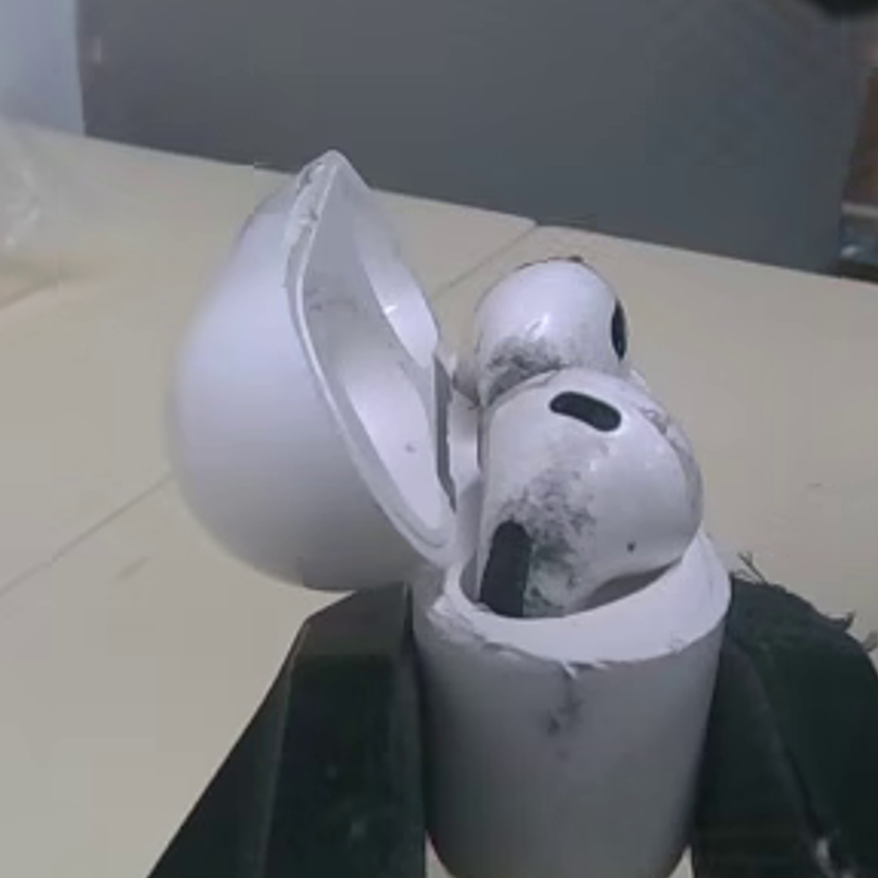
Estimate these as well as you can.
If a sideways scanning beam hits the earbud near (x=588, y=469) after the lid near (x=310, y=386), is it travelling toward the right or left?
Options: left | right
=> right
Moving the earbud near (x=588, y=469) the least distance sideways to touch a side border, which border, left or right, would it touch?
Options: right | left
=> right
